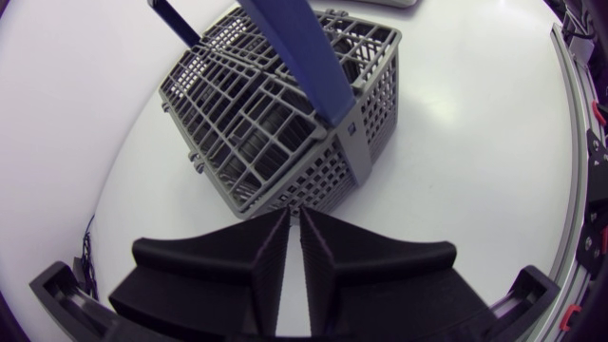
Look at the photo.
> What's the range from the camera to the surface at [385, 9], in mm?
Approx. 289 millimeters
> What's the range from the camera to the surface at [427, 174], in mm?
Approx. 180 millimeters
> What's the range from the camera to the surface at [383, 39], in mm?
Approx. 124 millimeters
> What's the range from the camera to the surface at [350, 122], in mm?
Approx. 110 millimeters
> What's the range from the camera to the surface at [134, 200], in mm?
Approx. 358 millimeters
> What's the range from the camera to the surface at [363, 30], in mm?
Approx. 129 millimeters
